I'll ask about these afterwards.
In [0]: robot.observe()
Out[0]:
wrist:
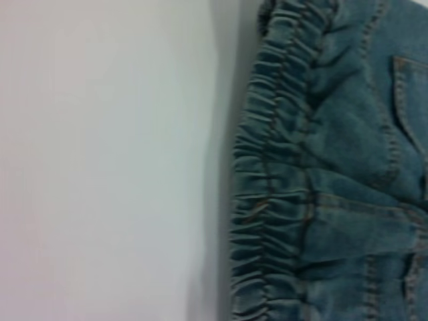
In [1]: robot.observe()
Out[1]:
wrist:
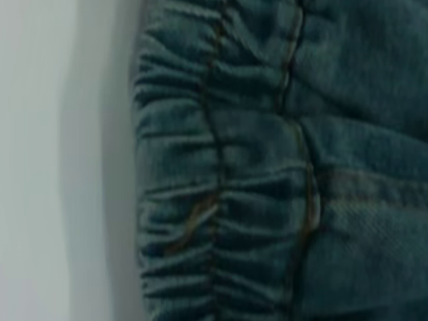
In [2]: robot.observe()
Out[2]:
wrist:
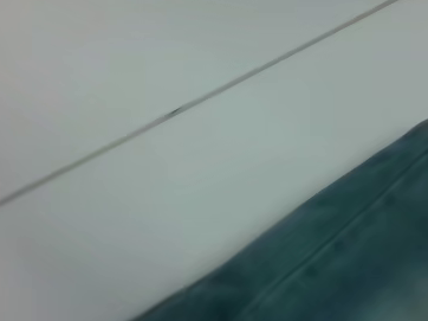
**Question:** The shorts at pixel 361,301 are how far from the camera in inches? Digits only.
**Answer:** 16.9

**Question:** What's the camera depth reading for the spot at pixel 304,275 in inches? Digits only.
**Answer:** 17.1

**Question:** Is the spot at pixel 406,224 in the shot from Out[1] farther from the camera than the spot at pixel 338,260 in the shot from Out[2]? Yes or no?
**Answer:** No.

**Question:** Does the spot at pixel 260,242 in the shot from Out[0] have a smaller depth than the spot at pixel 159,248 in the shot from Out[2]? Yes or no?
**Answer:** Yes.

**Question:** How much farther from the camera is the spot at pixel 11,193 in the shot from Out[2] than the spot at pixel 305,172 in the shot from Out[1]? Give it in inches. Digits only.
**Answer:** 9.1

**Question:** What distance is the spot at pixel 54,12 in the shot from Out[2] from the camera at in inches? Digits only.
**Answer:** 23.2

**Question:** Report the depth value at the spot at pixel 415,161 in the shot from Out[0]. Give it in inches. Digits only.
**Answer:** 11.5

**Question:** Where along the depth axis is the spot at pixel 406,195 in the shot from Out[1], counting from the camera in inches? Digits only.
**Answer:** 8.8

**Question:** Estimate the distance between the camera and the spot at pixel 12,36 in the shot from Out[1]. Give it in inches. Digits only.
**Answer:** 7.4

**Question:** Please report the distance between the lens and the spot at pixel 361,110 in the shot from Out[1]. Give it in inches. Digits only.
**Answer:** 8.9

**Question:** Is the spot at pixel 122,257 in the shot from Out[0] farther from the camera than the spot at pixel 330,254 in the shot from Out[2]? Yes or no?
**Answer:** No.

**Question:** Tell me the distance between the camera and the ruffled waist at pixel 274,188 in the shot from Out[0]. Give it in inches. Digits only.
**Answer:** 9.0

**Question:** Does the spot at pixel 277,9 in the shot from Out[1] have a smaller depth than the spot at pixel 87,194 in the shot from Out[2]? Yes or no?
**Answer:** Yes.

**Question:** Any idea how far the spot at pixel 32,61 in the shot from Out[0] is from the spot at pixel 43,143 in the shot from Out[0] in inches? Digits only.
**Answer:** 1.5

